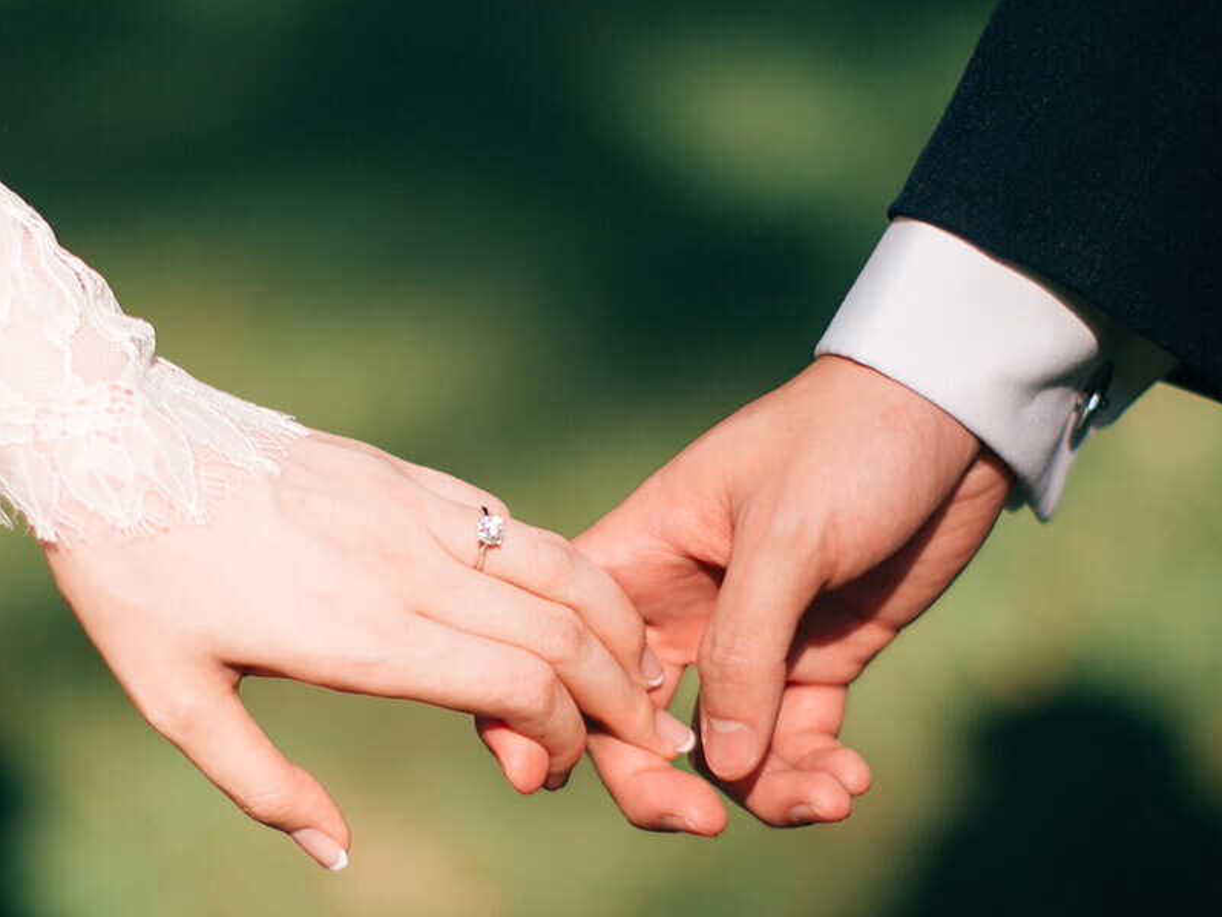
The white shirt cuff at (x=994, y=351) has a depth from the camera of 48.0 cm.
